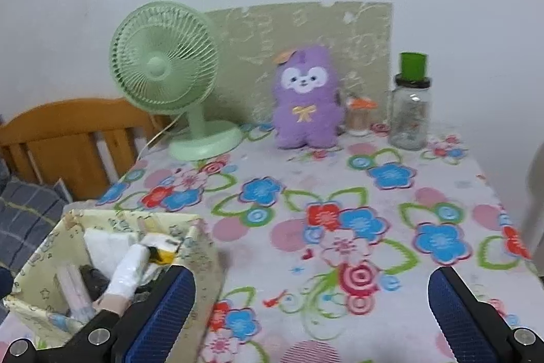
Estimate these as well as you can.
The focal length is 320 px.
If the image is split into two equal columns numbered 0 and 1 from the left, which holds the green desk fan, column 1 or column 0? column 0
Because of the green desk fan, which side of the frame is the risky lane, right or left? left
Hit the green lid sideways toward the nearest side edge of the frame. Which way is that, left or right? right
